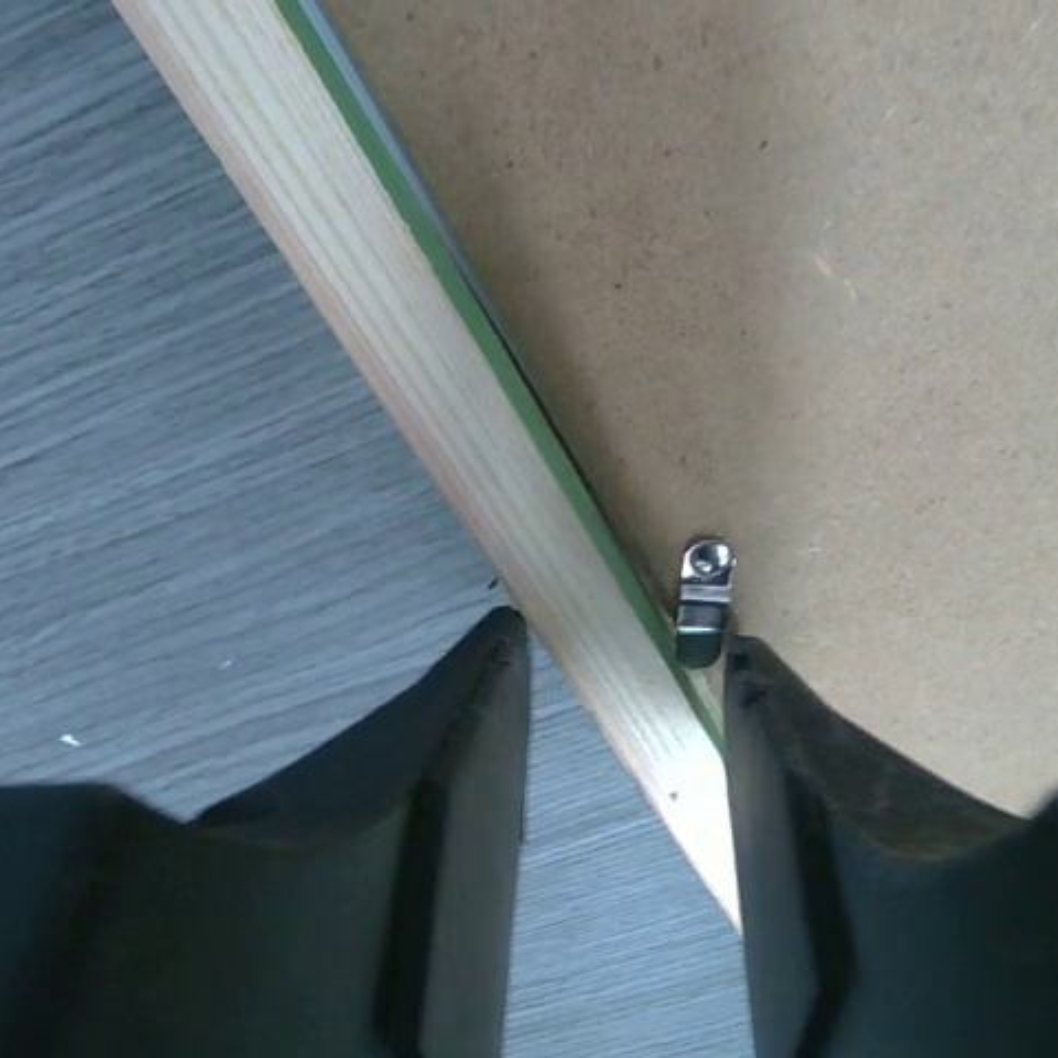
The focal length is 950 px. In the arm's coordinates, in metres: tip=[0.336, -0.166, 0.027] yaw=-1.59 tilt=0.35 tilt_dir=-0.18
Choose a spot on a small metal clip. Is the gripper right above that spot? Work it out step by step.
Small metal clip: at (706, 583)
Spot straight below the gripper: (629, 648)
Gap right in the image ≈ 0.012 m
Gap up in the image ≈ 0.010 m
Image right, in the arm's axes = (cos(yaw), sin(yaw)) = (cos(-1.59), sin(-1.59)) = (-0.019, -1.000)
Image up, in the arm's axes = (-sin(yaw), cos(yaw)) = (1.000, -0.019)
Move = gap right * image right + gap up * image up = 0.012 * (-0.019, -1.000) + 0.010 * (1.000, -0.019) = (0.010, -0.012) m
Target = tip + move = (0.336, -0.166) + (0.010, -0.012) = (0.346, -0.178) m
Distance to move = sqrt(0.010^2 + (-0.012)^2) = 0.016 m
Lined up (within 0.02 m)? 0.016 < 0.02, so yes
